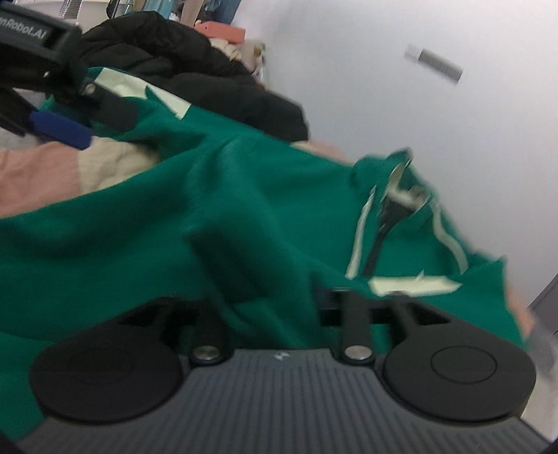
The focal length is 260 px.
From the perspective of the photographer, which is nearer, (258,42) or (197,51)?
(197,51)

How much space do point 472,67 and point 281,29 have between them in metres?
1.30

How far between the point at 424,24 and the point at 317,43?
723 millimetres

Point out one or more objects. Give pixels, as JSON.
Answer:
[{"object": "hoodie", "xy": [174, 216]}]

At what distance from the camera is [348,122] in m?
1.49

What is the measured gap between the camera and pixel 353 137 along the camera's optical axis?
1495mm

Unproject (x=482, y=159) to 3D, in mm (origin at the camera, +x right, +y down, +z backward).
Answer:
(1089, -308, -1077)

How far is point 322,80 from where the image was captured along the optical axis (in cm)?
149.1

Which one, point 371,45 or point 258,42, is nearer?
point 371,45

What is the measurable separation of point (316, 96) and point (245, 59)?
0.64 metres

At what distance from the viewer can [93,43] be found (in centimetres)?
36.3

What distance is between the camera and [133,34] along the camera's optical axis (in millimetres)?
434

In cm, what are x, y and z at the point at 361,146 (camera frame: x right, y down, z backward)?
(47.4, -41.7, -148.2)

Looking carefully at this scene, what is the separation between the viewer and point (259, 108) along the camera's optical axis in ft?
1.86

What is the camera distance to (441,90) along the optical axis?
1.11m

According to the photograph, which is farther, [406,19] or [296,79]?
[296,79]

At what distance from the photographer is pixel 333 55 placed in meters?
1.39

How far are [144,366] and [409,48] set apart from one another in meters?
1.65
